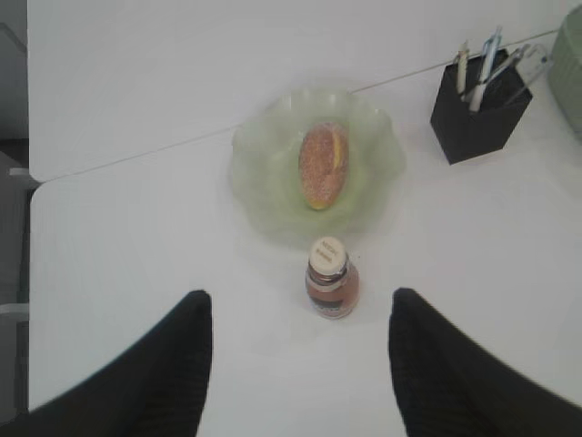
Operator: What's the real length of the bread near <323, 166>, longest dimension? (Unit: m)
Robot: Roughly 0.112 meters.
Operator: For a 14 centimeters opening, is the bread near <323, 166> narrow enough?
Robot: Yes.
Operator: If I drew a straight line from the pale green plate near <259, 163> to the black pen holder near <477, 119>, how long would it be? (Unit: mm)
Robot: Roughly 269 millimeters.
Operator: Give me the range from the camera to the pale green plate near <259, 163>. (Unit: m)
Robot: Roughly 0.595 meters.
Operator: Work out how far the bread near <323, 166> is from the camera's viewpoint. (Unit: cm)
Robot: Roughly 53.9 centimeters.
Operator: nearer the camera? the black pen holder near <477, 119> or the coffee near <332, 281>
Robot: The coffee.
